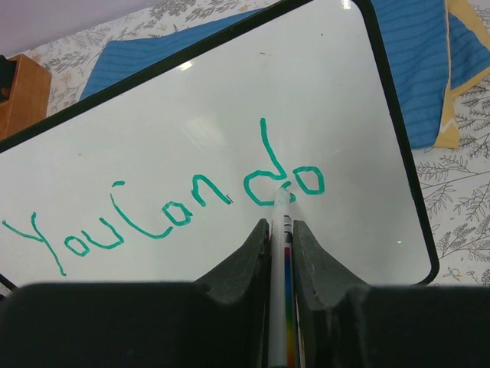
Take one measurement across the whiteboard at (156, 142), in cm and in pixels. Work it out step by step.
Real size ≈ 22.5 cm
Edge pixels: (4, 143), (406, 141)
Size in the image = √((406 − 4)² + (143 − 141)²) = 402 px
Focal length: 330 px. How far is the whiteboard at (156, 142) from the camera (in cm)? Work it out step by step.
Distance from the camera = focal length × real size ÷ size in the image = 330 × 22.5 ÷ 402 = 18.5 cm
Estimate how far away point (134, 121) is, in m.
0.18
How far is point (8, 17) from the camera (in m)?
0.52
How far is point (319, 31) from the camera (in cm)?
15.2
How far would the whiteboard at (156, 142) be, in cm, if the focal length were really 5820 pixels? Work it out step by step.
Distance from the camera = focal length × real size ÷ size in the image = 5820 × 22.5 ÷ 402 = 325.7 cm
